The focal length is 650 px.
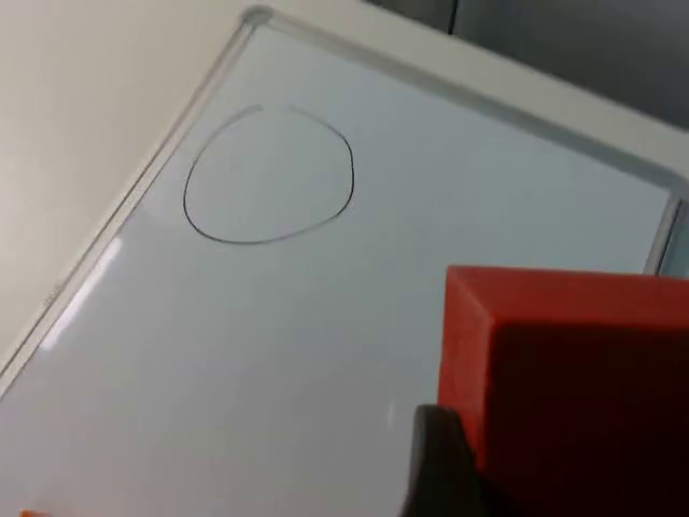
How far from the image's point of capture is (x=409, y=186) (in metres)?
0.52

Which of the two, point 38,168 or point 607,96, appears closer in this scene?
point 38,168

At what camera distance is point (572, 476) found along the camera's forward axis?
94 millimetres

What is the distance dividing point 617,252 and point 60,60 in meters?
0.49

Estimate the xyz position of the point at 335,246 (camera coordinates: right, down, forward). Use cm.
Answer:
(-0.6, -2.4, 49.7)

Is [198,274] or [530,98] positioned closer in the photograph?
[198,274]

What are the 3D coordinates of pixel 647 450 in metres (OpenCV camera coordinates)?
(0.042, 0.024, 0.092)

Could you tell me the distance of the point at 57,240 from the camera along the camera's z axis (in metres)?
0.50

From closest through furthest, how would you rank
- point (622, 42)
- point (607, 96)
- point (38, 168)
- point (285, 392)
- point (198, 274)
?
point (285, 392) < point (198, 274) < point (38, 168) < point (622, 42) < point (607, 96)

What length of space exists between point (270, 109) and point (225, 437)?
27.1 centimetres

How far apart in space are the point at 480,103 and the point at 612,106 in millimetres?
114

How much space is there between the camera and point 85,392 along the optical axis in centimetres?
45.2

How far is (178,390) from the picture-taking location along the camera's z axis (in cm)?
45.2

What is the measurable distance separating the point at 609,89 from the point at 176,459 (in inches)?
19.98

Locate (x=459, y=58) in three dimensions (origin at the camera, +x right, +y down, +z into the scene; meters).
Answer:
(0.101, -0.191, 0.578)

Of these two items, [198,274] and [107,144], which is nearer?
[198,274]

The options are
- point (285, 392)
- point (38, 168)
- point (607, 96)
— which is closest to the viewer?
point (285, 392)

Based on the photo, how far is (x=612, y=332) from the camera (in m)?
0.09

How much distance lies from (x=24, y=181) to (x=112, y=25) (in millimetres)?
168

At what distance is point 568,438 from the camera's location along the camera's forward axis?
9.2 centimetres

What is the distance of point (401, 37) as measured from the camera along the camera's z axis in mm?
586

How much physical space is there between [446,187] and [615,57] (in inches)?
8.66

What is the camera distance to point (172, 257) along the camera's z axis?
493 mm
